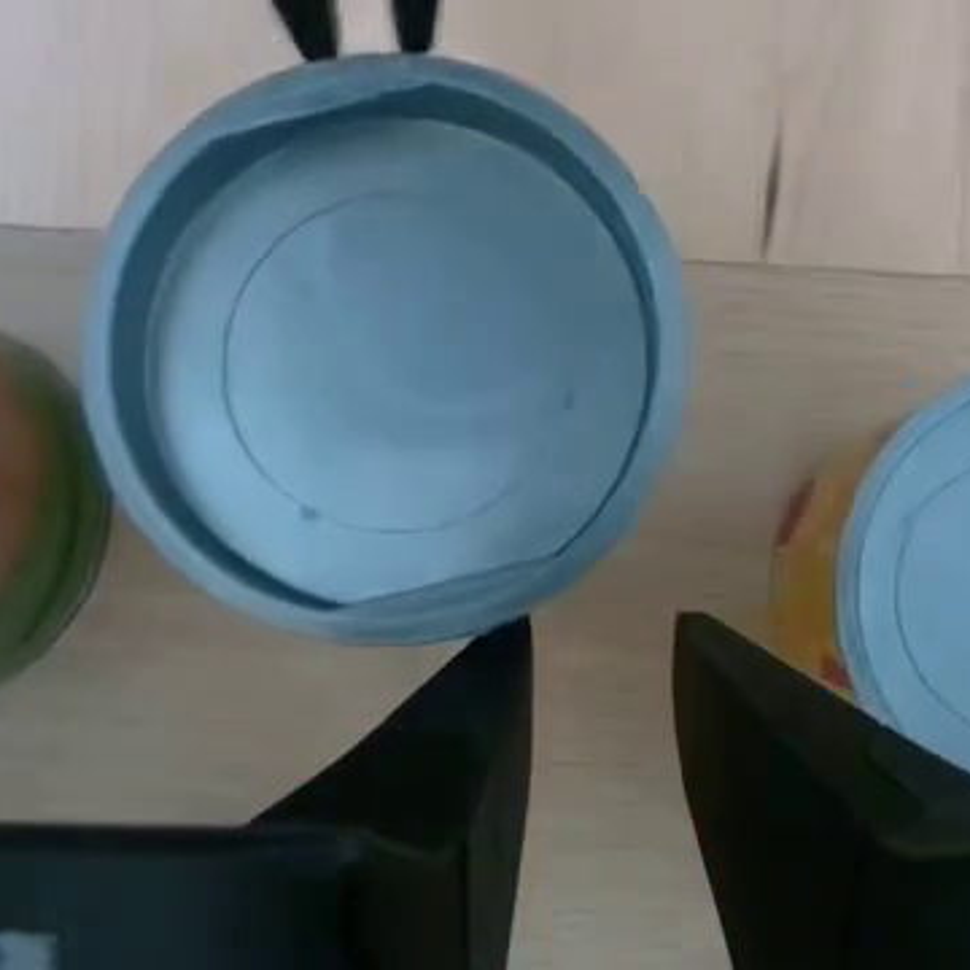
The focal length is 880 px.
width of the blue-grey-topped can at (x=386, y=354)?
~64 mm

